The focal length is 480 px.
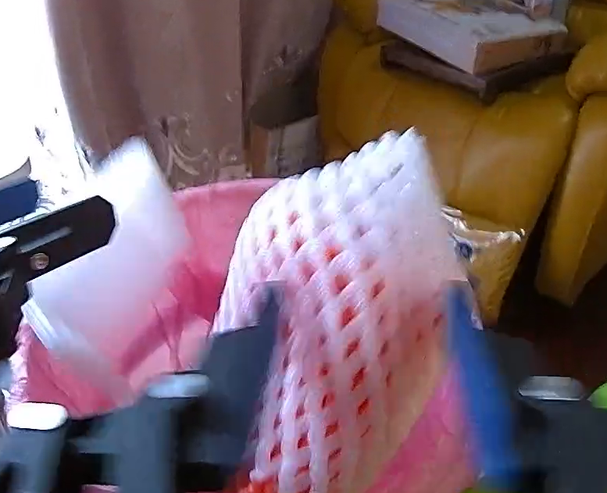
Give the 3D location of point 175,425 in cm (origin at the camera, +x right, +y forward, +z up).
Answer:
(-2.2, 7.5, -3.0)

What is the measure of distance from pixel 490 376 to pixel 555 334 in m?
1.134

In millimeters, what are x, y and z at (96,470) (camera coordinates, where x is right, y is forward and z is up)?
(-38, 75, -41)

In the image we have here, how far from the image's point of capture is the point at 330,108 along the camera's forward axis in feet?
4.100

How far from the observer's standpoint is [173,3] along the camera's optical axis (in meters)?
0.948

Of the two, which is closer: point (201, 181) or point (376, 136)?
point (376, 136)

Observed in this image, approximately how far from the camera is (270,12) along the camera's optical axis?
120.4 centimetres

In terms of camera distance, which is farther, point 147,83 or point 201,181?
point 201,181

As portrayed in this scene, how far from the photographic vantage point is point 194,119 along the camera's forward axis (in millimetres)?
1136

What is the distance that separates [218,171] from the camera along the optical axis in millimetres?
1307

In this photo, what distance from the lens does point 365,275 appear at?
0.393ft

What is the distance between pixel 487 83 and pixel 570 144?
21.3 centimetres

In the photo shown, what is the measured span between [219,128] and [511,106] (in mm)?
739

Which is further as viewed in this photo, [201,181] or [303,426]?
[201,181]

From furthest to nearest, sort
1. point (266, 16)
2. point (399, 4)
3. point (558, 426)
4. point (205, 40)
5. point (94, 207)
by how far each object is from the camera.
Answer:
point (266, 16)
point (205, 40)
point (399, 4)
point (94, 207)
point (558, 426)

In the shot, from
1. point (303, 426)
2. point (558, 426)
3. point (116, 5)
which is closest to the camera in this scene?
point (558, 426)

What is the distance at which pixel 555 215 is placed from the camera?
0.852 m

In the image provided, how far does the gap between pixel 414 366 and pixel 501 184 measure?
2.797ft

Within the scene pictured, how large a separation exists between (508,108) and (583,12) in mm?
519

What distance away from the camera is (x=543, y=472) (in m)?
0.063

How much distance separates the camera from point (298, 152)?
4.529ft

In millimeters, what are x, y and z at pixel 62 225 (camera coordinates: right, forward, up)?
(-86, 157, 5)

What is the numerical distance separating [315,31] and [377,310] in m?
1.378
